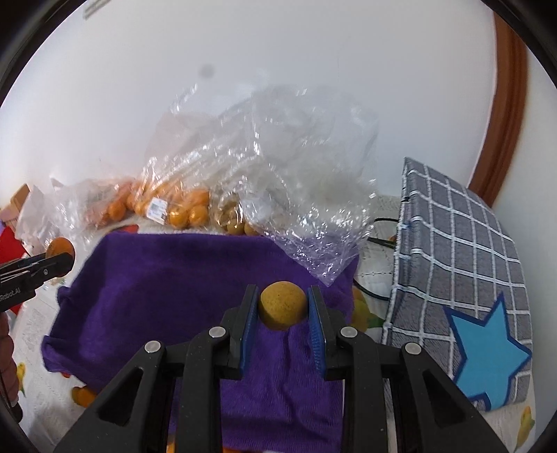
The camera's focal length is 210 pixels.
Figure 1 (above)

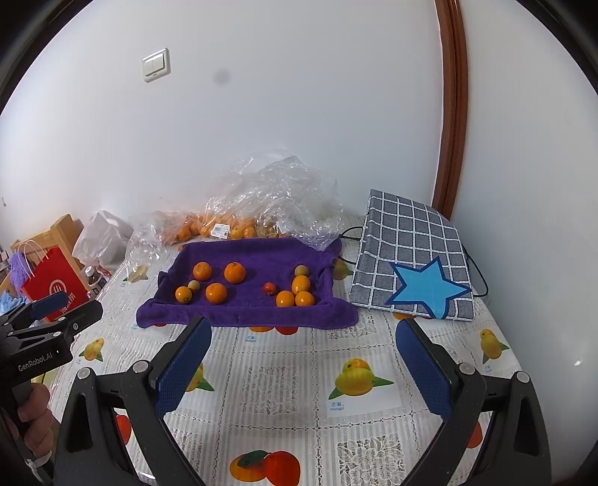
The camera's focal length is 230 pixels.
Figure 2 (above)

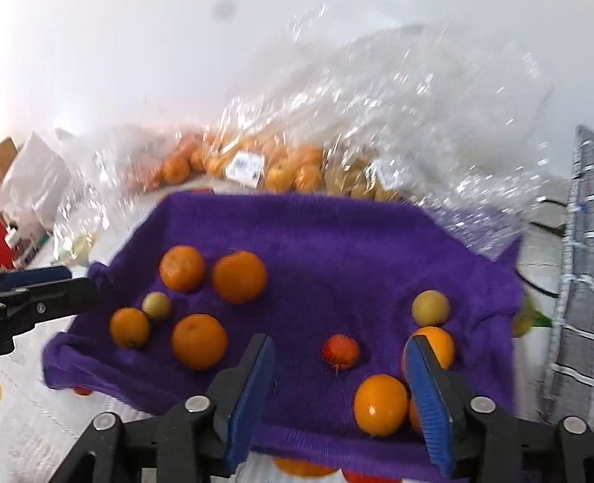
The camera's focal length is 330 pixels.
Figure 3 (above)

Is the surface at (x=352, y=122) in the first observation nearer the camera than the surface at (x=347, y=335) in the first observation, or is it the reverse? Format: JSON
{"answer": "surface at (x=347, y=335) in the first observation"}
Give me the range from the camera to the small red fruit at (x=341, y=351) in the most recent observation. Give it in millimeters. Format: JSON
{"answer_mm": 198}
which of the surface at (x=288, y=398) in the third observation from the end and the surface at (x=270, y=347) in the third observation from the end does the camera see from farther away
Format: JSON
{"answer": "surface at (x=270, y=347) in the third observation from the end"}
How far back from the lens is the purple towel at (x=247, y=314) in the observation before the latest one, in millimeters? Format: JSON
{"answer_mm": 348}
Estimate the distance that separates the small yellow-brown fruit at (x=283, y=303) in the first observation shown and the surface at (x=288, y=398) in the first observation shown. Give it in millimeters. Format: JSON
{"answer_mm": 103}
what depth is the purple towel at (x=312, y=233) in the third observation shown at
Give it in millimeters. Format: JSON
{"answer_mm": 306}
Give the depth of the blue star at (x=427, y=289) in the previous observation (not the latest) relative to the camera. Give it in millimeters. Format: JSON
{"answer_mm": 371}
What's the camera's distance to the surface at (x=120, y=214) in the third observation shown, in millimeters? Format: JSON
{"answer_mm": 386}
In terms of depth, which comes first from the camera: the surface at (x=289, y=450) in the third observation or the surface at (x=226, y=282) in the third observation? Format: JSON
{"answer": "surface at (x=289, y=450) in the third observation"}
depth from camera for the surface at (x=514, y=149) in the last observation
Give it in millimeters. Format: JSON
{"answer_mm": 207}
